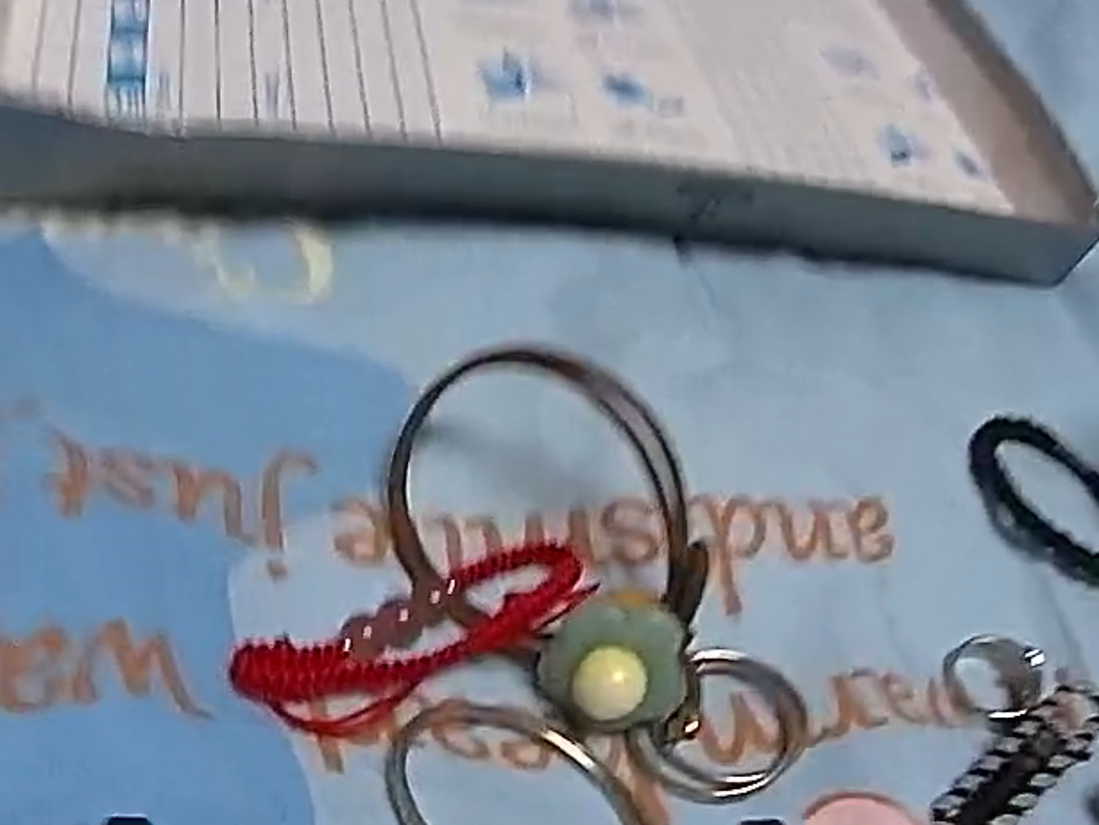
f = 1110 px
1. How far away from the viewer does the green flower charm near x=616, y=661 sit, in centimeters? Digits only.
17.7
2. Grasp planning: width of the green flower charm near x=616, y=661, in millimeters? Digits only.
24
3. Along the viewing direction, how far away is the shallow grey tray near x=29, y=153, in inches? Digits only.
8.7
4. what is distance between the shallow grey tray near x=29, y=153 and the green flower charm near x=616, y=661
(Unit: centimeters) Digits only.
16.7
